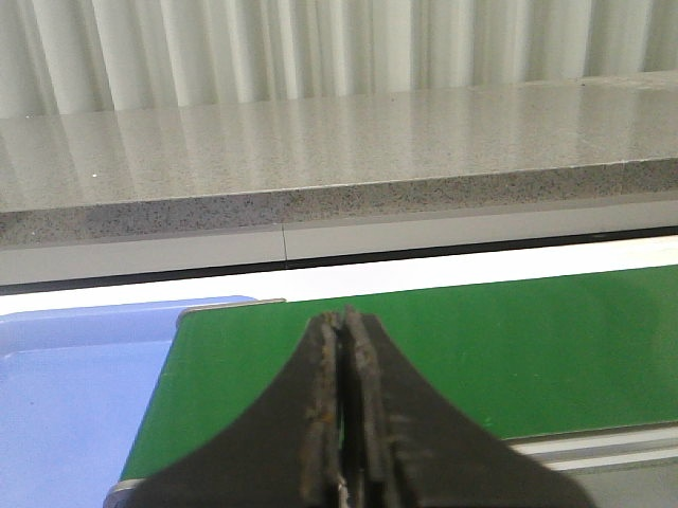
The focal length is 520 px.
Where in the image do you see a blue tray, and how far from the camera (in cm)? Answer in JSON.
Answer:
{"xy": [73, 392], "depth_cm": 39.2}

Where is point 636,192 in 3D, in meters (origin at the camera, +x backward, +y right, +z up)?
(-0.560, 0.315, 0.043)

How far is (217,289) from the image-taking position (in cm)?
52.6

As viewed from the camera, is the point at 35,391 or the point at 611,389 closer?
the point at 611,389

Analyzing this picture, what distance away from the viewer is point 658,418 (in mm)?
256

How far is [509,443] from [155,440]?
0.171m

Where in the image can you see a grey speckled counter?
(339, 149)

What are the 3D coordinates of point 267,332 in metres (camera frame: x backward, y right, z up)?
(-0.340, -0.047, -0.065)

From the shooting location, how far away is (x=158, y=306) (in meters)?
0.446

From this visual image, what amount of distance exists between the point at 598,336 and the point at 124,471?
27.0 cm

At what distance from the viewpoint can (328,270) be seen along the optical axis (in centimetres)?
55.2

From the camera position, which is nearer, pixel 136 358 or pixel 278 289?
pixel 136 358

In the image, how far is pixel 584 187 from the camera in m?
0.552

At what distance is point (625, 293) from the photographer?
0.359 metres

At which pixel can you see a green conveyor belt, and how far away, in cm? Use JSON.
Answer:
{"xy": [510, 338], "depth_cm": 32.1}

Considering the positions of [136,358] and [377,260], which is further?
[377,260]

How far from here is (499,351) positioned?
31.0 cm

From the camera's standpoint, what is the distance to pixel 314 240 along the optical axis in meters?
0.555

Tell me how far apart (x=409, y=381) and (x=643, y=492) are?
0.261m

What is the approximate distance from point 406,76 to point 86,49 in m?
0.586
